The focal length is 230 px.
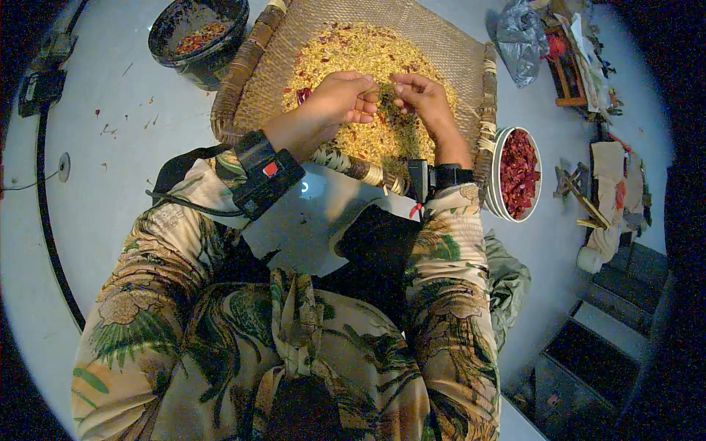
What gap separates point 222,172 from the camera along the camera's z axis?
20.2 centimetres

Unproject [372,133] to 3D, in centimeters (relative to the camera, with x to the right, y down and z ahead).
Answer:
(7.2, -17.6, 44.5)

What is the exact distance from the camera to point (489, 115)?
422 millimetres

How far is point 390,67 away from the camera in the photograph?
0.400 metres

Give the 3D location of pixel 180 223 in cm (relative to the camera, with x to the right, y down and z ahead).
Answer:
(-15.5, 0.5, 18.4)

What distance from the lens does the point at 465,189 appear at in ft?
0.921

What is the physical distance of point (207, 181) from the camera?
199 millimetres

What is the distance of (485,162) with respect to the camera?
0.423m

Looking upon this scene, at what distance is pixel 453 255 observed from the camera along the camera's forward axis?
280 mm

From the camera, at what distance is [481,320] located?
207 millimetres

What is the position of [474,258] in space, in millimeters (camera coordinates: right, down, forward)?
(187, 55, 266)

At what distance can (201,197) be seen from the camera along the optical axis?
195 mm
